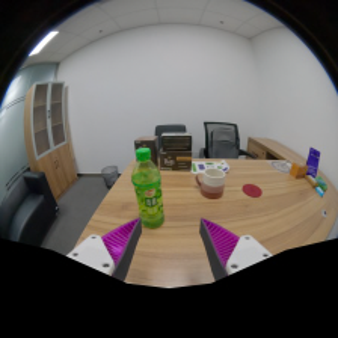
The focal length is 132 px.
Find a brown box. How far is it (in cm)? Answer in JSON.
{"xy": [175, 151], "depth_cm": 56.9}
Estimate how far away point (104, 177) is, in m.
1.776
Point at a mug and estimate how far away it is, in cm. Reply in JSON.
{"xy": [213, 181], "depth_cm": 39.2}
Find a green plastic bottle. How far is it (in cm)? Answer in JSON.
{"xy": [147, 190], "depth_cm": 26.7}
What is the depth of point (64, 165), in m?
1.680
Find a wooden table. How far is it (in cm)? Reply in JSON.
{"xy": [226, 211], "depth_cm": 35.2}
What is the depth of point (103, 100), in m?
1.544
